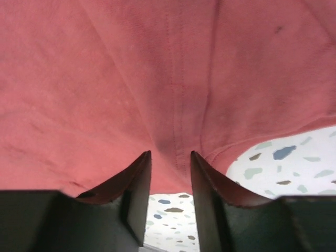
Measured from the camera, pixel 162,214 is 0.293 m away.
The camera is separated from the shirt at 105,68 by 0.136 m.
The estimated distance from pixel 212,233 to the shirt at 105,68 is 0.117 m.
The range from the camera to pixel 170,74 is 0.130 m.
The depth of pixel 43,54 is 0.133 m.
